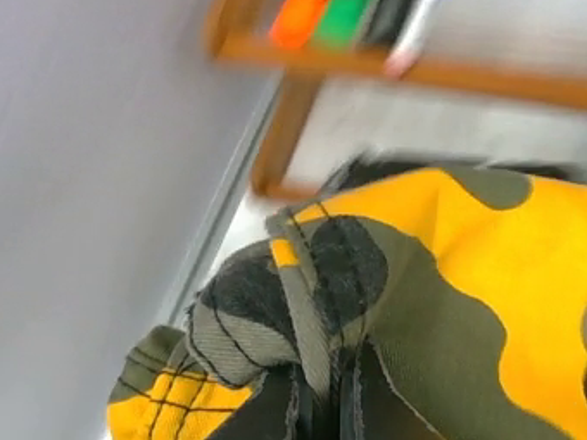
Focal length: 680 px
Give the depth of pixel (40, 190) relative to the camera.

47.1 centimetres

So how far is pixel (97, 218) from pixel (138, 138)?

7.1 centimetres

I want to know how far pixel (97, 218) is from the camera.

52.8 centimetres

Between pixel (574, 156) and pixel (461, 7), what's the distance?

14.7 centimetres

